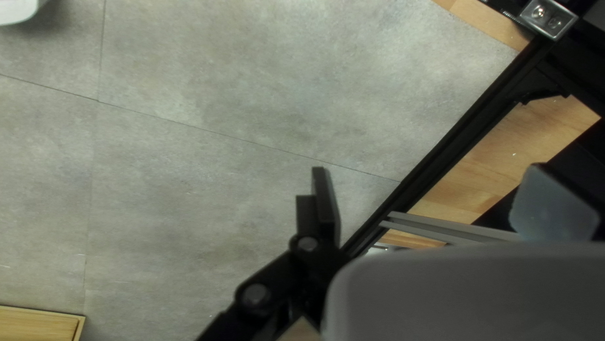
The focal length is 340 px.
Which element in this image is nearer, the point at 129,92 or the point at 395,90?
the point at 129,92

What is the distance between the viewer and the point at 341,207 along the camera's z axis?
394 millimetres

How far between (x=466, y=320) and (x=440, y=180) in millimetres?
347

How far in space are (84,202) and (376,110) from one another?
298 mm

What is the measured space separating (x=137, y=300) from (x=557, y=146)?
1.871 feet

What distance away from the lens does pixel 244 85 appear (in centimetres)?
26.8

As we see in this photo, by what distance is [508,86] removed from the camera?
11.08 inches

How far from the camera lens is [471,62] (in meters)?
0.277

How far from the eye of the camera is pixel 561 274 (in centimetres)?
7.4

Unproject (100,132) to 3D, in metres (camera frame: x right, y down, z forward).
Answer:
(-0.167, -0.034, 0.283)

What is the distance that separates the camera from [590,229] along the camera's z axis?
11.4 centimetres

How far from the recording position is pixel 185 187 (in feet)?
1.120

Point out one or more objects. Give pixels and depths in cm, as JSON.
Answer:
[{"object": "black frame rail", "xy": [454, 142], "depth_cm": 32.5}]

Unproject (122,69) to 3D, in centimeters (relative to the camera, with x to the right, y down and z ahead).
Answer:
(-13.0, -7.5, 24.7)

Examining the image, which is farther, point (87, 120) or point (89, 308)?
point (89, 308)

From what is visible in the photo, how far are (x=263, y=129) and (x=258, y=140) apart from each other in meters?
0.013

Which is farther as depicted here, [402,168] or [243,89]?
[402,168]

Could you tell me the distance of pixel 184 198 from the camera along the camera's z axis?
35.1cm
